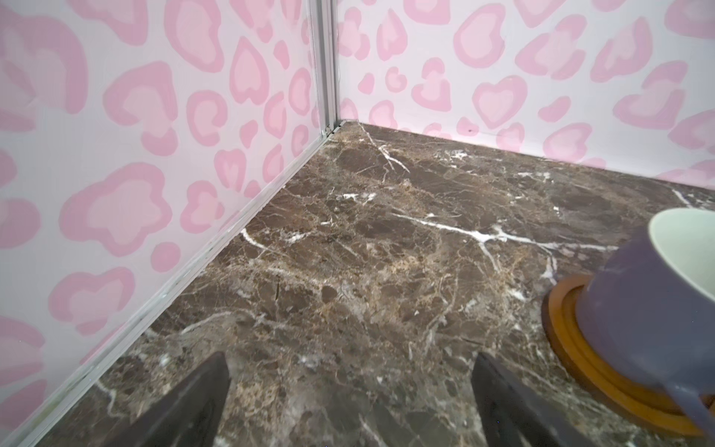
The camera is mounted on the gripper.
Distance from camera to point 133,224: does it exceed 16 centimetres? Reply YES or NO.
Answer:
YES.
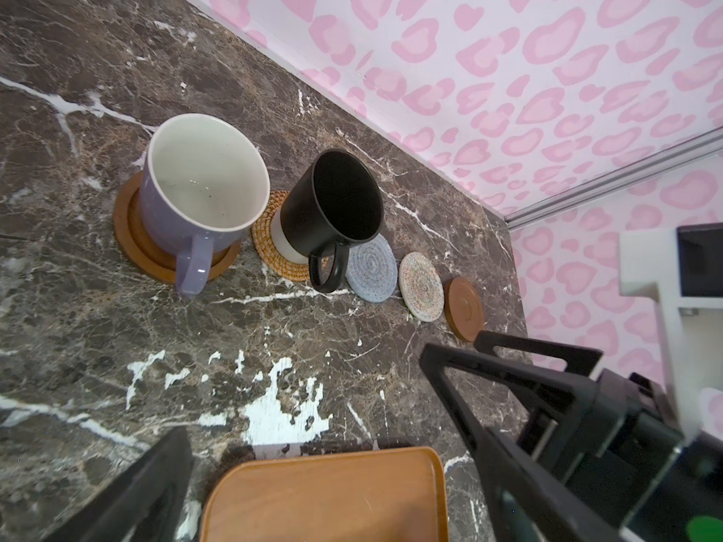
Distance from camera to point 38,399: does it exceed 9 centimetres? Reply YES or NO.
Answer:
YES.
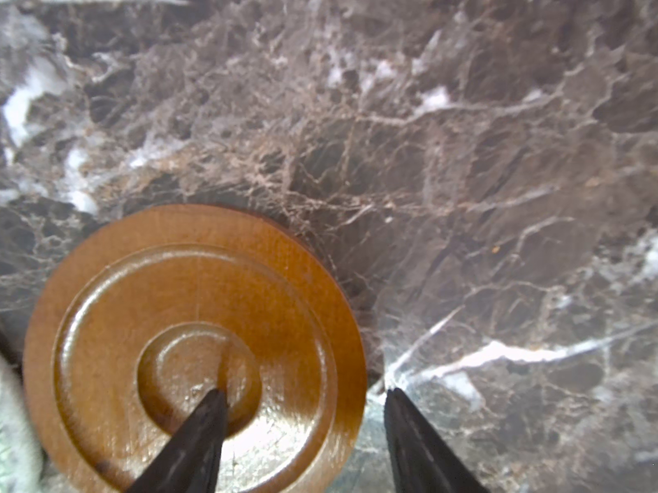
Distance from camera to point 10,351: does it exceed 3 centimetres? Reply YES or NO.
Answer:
YES.
